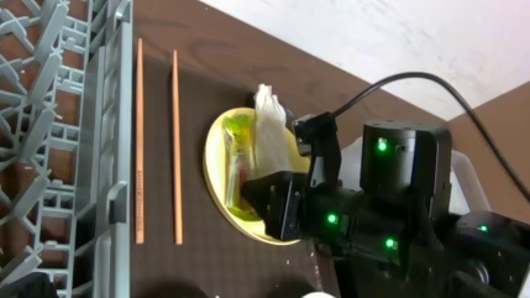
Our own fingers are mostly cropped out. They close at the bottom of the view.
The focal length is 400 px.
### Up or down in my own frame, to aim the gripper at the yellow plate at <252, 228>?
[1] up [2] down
2

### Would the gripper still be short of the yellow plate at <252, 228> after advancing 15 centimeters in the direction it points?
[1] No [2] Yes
2

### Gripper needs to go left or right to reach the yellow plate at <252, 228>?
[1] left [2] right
2

